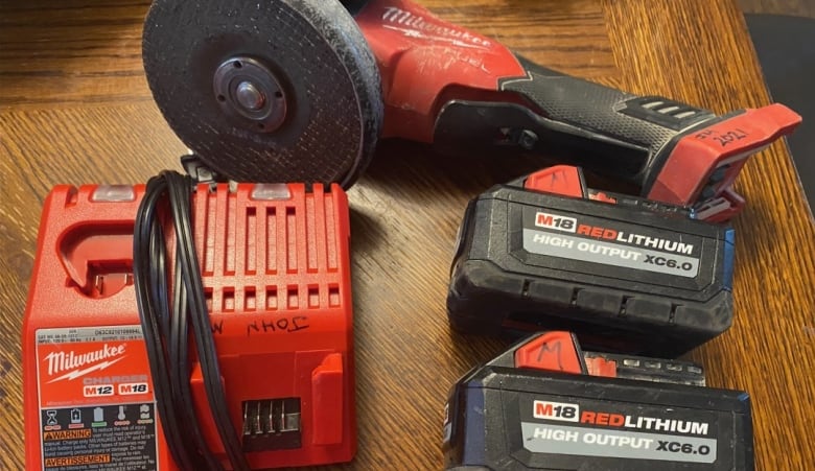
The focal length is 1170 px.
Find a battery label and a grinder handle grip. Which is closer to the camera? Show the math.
Battery label: pixel (618, 430), depth ≈ 50.9 cm
Grinder handle grip: pixel (608, 118), depth ≈ 59.1 cm
Compare the depths: 50.9 < 59.1
Closer: battery label
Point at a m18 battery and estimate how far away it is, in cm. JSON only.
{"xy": [589, 266], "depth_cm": 54.4}
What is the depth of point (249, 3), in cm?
51.9
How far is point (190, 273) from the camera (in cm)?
50.4
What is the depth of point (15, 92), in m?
0.634
